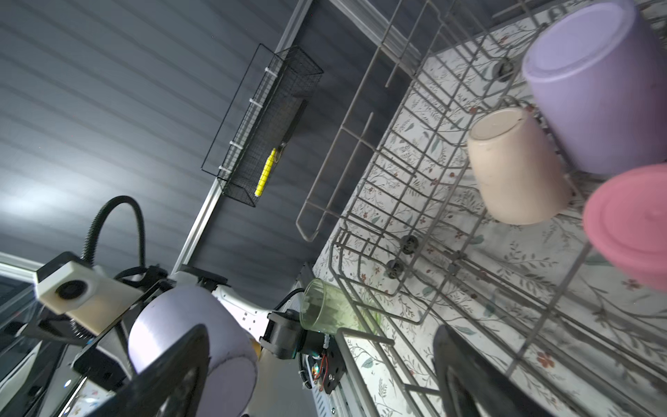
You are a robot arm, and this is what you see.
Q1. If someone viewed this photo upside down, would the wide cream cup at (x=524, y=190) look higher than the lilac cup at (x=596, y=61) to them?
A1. Yes

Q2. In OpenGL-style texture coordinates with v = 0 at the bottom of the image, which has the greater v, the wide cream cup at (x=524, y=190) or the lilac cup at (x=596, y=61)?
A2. The lilac cup

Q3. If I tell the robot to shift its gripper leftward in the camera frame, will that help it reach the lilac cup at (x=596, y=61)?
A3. No

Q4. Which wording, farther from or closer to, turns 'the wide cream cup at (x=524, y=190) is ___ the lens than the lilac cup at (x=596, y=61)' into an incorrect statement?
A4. Closer to

